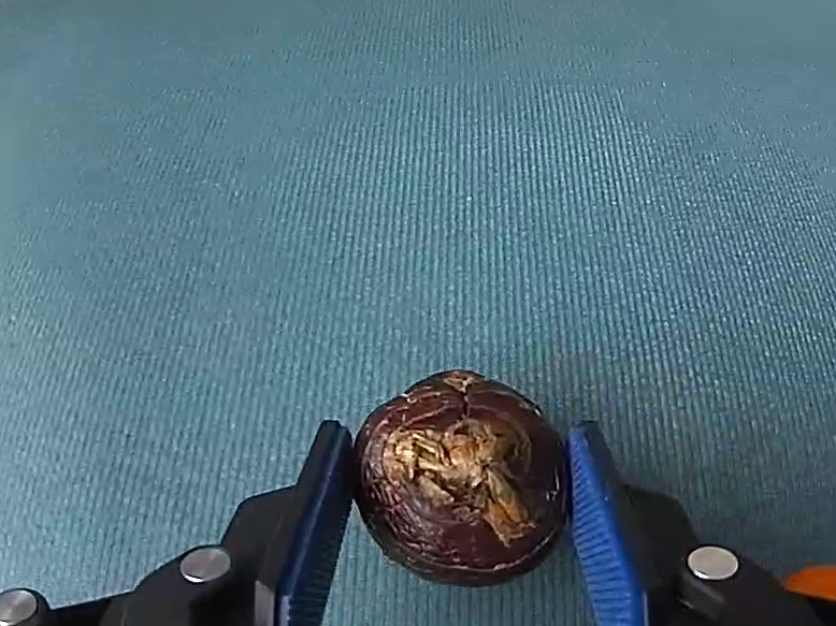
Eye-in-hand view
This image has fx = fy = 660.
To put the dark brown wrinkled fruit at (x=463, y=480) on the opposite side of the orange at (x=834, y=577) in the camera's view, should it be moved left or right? right
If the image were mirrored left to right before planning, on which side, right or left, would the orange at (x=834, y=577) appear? left
